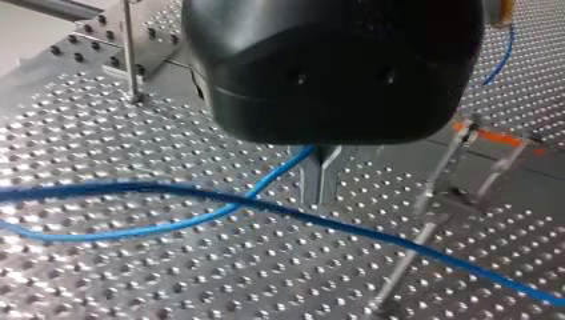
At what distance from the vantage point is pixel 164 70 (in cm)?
47.0

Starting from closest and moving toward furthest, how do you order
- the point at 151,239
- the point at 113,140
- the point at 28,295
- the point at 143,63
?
the point at 28,295 < the point at 151,239 < the point at 113,140 < the point at 143,63

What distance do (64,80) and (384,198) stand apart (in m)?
0.35

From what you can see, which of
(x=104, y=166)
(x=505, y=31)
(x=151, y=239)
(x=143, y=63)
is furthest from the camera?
(x=505, y=31)

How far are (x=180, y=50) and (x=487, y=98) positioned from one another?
403 mm

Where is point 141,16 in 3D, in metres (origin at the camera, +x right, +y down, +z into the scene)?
(-0.195, -0.210, 0.547)

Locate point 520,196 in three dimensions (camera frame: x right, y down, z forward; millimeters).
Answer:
(235, 24, 410)

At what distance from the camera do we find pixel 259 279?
0.30 metres

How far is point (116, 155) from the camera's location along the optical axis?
0.36m

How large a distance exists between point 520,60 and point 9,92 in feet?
2.25

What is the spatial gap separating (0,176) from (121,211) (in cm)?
10.1

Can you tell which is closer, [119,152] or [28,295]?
[28,295]

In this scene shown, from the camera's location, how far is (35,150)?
35.2 centimetres

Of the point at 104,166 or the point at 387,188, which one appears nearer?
the point at 104,166

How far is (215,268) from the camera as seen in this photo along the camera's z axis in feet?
0.98

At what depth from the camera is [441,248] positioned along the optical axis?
0.34m

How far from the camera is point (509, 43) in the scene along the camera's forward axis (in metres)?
0.63

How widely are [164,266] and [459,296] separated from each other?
0.22m

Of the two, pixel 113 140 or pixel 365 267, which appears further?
pixel 113 140

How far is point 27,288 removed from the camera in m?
0.27

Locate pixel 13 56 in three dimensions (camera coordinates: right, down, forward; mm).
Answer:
(-1047, -444, 1552)

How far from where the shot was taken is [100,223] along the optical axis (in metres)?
0.31

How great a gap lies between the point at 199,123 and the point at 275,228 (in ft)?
0.49
